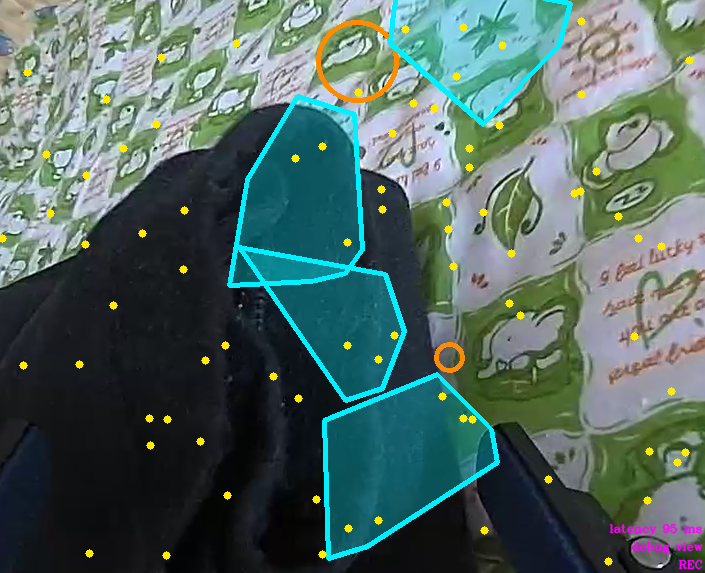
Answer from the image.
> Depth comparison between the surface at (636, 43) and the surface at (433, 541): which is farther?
The surface at (636, 43)
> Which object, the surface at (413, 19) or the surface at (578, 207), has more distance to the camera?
The surface at (413, 19)
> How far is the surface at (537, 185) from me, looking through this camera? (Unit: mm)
Around 168 millimetres
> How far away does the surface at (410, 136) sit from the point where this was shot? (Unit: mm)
Around 214 millimetres
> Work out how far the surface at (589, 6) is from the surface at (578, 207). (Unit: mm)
Around 87 millimetres
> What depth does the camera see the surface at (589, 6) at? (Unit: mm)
Around 184 millimetres
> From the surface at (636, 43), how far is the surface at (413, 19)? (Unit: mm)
Around 125 millimetres
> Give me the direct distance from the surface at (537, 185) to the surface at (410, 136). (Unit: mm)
Around 62 millimetres
